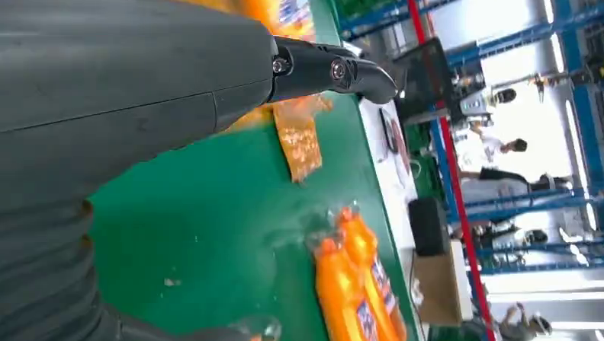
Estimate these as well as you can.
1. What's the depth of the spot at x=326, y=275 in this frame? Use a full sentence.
The camera depth at the spot at x=326, y=275 is 49.2 cm.
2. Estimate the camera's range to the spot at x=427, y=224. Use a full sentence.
The distance between the lens and the spot at x=427, y=224 is 121.4 cm.
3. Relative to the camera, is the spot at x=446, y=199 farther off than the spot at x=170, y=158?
yes
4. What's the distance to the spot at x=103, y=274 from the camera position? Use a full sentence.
From where the picture was taken, the spot at x=103, y=274 is about 25.8 cm away.
